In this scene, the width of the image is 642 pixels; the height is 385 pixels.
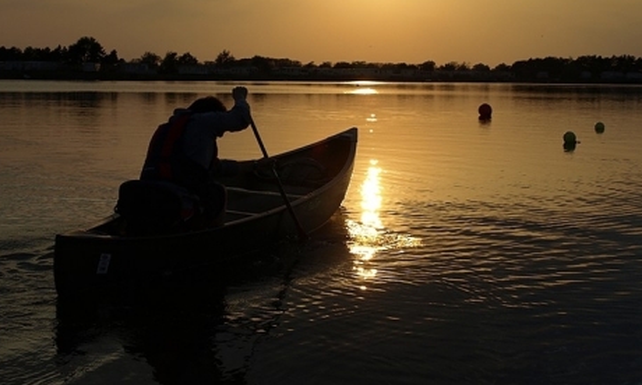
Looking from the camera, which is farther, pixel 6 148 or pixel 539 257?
pixel 6 148

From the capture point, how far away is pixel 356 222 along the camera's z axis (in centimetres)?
1439

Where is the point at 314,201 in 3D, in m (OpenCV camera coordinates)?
(-0.10, 0.15, 13.27)

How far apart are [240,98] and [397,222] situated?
4508 millimetres

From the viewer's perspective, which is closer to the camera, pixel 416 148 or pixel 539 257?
pixel 539 257

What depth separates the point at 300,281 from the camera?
10617 millimetres

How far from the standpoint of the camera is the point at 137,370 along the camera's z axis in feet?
24.6

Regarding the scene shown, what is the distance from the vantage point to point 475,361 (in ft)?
25.1

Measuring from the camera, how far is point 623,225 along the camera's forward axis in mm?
13972

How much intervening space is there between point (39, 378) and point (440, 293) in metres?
4.68

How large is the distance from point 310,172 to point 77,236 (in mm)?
7091

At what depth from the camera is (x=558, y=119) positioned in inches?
1715

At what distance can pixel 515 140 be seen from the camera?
3069 cm

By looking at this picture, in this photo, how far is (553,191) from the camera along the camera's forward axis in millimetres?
17677

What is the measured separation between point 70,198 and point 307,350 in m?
9.17

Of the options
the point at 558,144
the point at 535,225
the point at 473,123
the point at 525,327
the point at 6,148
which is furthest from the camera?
the point at 473,123

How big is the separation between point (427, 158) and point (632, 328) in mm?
15660

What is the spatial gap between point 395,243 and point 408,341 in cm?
445

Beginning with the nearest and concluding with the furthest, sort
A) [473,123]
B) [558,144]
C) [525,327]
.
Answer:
[525,327]
[558,144]
[473,123]

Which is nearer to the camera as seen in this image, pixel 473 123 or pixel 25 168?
pixel 25 168

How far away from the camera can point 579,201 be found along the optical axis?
53.8 feet

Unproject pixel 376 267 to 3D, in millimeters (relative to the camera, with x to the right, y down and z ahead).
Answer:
(758, 1023, 11136)

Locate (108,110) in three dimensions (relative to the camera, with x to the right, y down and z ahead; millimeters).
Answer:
(-11877, -4570, 45743)
